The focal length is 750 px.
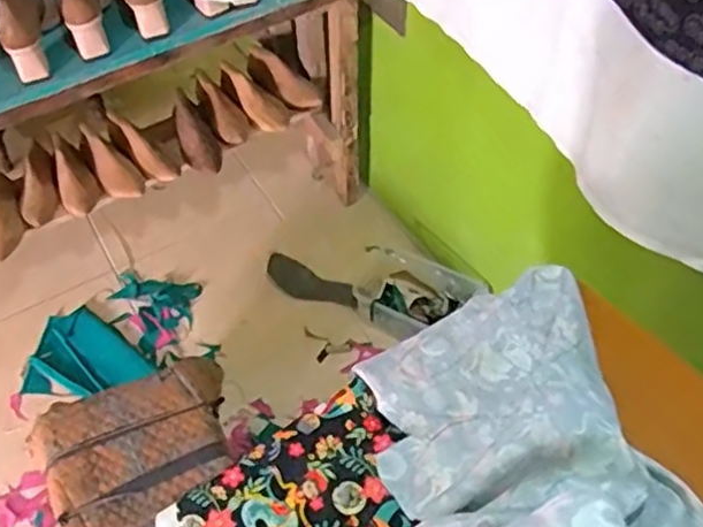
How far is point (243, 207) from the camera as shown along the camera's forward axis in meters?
1.837

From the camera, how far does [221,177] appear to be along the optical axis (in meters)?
1.865

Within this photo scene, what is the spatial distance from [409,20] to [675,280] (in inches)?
26.76

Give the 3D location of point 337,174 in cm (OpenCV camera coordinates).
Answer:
(-3.7, -21.3, 178.9)

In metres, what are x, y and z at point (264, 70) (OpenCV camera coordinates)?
(-0.205, -0.445, 1.716)

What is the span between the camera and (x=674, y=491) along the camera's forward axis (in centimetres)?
61.3

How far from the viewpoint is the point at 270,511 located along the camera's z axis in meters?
0.609

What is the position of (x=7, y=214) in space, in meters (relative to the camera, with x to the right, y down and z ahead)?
(-0.693, -0.098, 1.457)

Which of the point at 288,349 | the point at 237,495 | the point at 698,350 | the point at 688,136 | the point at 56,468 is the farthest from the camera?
the point at 288,349

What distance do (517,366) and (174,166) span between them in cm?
107.2

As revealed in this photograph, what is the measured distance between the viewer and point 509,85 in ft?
3.625

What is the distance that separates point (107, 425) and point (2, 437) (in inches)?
18.18

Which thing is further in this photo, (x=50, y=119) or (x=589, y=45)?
(x=50, y=119)

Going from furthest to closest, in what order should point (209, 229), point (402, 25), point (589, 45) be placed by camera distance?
point (209, 229) > point (402, 25) > point (589, 45)

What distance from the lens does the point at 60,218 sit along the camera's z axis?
148.9cm

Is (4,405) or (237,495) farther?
(4,405)

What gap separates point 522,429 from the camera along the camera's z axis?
0.588m

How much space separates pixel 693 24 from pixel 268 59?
3.724 feet

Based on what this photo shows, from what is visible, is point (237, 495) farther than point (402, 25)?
No

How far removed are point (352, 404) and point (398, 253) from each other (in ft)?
3.267

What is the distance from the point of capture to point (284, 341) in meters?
1.561

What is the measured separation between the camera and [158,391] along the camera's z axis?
1.193m

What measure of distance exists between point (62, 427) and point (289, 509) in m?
0.682
